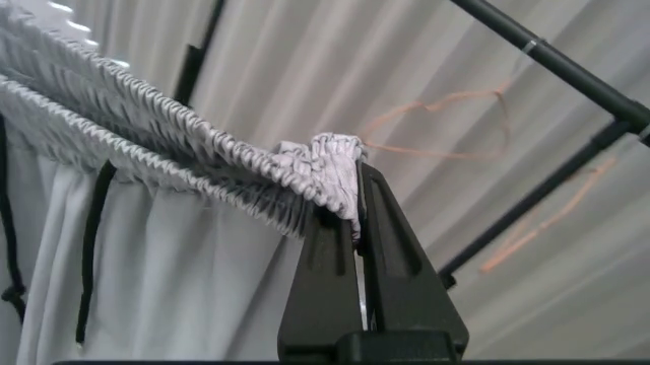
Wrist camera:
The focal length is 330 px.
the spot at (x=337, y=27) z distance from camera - 1.23 m
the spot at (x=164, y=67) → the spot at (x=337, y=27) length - 0.98 m
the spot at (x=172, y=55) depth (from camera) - 1.63 m
